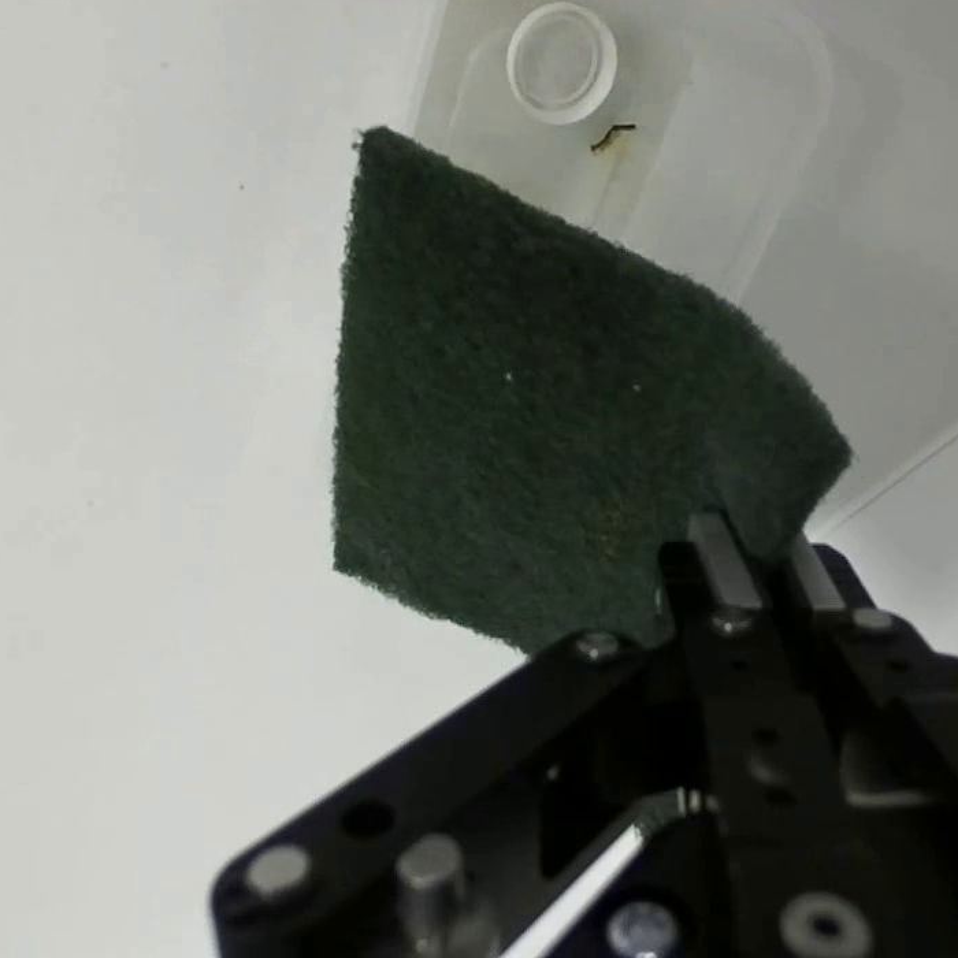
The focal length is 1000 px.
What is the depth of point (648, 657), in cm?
12.3
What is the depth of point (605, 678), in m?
0.12
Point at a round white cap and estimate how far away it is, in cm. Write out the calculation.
Location: (561, 63)
Opposite edges: (507, 63), (617, 63)
Span in pixels = 617 - 507 = 110 px
True span ≈ 3.4 cm
Depth = focal length * true span / span in pixels = 1000 * 3.4 / 110 = 30.9 cm
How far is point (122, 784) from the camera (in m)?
0.41
